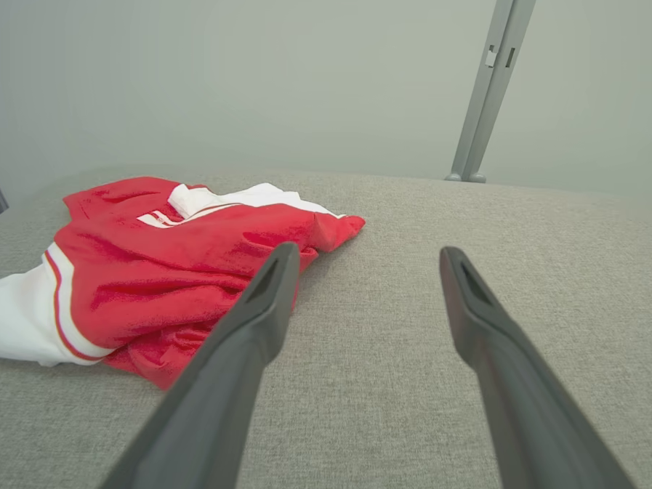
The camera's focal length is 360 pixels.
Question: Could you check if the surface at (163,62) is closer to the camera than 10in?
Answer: nope

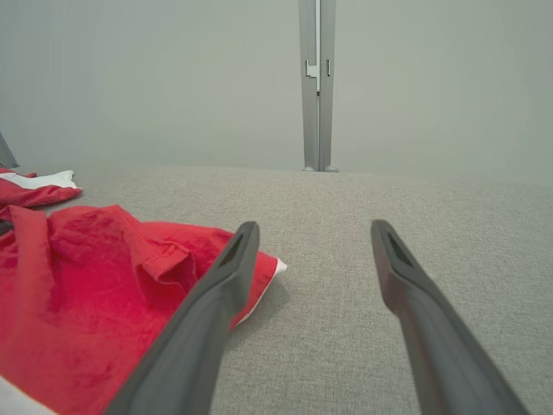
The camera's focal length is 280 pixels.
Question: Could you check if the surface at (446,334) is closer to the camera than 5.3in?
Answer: yep

